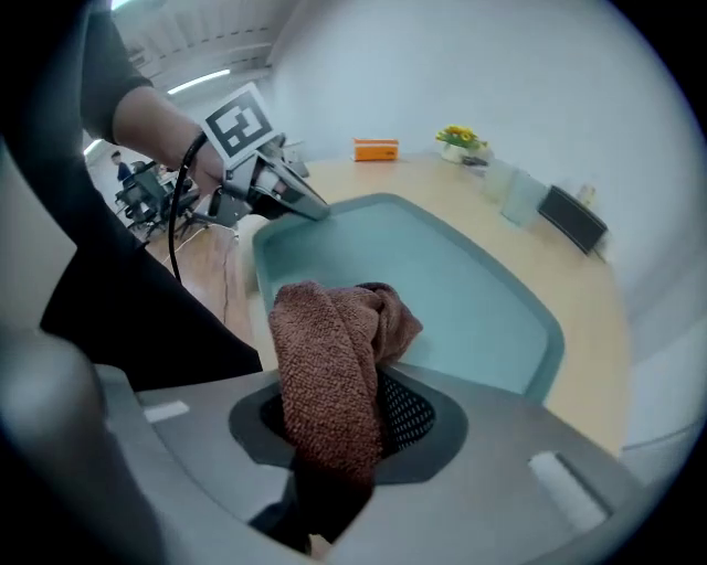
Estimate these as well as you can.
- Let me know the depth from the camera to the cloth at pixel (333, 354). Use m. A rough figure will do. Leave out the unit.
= 0.07
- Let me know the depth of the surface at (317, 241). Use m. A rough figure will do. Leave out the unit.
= 0.21
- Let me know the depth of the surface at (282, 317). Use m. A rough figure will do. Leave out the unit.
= 0.08
